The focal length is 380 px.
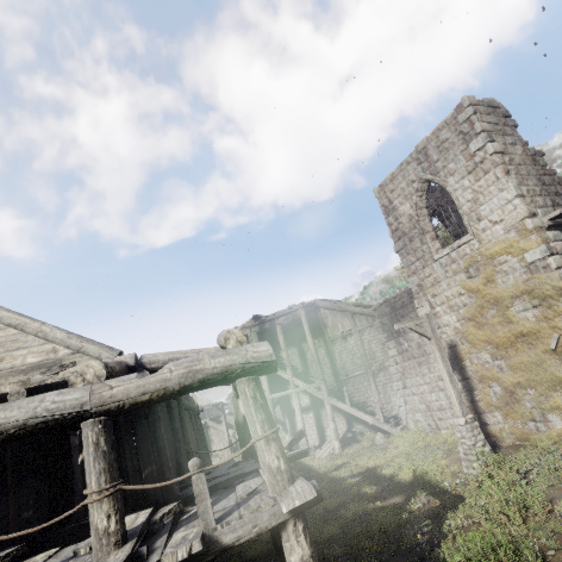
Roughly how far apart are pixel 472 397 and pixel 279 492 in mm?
10993

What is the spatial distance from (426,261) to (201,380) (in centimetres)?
1162

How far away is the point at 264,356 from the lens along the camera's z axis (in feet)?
22.4

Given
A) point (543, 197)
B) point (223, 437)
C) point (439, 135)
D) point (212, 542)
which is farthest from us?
point (223, 437)

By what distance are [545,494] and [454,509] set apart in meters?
2.32

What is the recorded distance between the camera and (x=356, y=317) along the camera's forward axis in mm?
27500

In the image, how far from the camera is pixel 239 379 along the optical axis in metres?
6.67

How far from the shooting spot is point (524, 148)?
496 inches

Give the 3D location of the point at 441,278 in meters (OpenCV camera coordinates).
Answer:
(6.40, -0.14, 14.65)

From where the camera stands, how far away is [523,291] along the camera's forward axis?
11.6 metres

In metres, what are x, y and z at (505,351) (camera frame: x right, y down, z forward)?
(7.63, 2.38, 12.51)

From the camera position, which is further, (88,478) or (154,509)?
(154,509)

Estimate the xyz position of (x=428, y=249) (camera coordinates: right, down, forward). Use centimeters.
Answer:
(606, -131, 1507)

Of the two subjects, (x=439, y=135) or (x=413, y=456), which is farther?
(x=413, y=456)

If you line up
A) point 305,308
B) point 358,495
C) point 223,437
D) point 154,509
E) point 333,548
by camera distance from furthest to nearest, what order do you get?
point 223,437 > point 305,308 > point 358,495 > point 333,548 > point 154,509

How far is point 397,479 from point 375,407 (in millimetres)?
11222

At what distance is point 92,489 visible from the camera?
5.72m

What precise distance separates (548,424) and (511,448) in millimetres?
1609

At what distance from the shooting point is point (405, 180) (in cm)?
1567

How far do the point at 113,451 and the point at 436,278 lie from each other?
12.7 m

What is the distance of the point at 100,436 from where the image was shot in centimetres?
609

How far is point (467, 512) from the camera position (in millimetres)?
10032

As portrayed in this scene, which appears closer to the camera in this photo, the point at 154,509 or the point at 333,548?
the point at 154,509
